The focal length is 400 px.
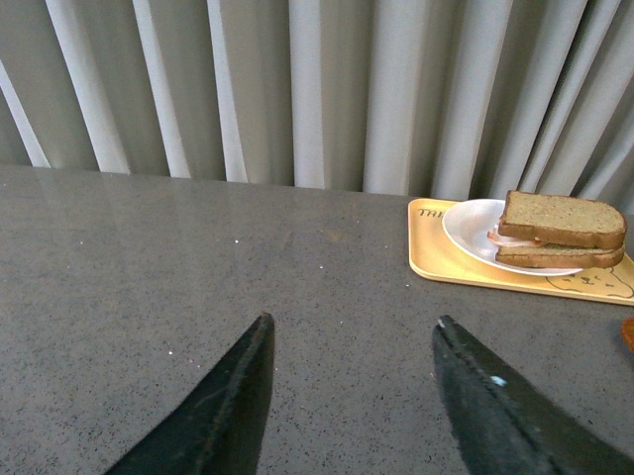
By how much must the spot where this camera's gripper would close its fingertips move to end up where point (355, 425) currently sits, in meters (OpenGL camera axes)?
(0.024, -0.134, -0.233)

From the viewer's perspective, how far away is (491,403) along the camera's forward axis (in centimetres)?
7.2

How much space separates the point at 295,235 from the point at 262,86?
269 millimetres

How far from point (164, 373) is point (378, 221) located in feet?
1.32

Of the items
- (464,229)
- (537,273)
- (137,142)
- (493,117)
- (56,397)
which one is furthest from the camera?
(137,142)

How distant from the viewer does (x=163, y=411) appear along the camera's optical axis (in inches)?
13.57

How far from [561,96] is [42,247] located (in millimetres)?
801

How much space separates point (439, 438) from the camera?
325 mm

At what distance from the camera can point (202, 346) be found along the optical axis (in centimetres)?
41.0

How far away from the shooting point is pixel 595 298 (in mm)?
473

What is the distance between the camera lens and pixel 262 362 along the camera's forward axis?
3.22 inches

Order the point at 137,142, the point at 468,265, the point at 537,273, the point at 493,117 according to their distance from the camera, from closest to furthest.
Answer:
the point at 537,273 < the point at 468,265 < the point at 493,117 < the point at 137,142

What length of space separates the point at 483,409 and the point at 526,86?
66.7cm

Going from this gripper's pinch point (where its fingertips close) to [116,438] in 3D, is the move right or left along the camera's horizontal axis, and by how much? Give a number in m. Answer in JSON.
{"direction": "left", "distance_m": 0.174}

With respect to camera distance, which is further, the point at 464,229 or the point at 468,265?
the point at 464,229

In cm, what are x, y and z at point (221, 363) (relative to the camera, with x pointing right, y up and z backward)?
(-1.9, -2.4, -7.9)

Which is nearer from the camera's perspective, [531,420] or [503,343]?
[531,420]

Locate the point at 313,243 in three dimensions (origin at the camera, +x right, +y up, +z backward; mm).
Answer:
(-5, -1, -588)

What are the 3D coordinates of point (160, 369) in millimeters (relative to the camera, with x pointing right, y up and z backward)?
(-152, -124, -384)

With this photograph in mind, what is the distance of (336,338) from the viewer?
0.42m

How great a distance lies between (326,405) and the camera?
352 mm

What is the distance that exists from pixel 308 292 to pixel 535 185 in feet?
1.52

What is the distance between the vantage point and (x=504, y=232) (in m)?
0.51

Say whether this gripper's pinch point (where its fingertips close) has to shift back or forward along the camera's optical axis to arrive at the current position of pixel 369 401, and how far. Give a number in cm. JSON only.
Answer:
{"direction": "forward", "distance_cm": 25.3}

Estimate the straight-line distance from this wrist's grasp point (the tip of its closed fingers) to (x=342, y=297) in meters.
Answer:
0.38

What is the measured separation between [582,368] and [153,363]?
42.7 centimetres

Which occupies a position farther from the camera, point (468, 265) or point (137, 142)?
point (137, 142)
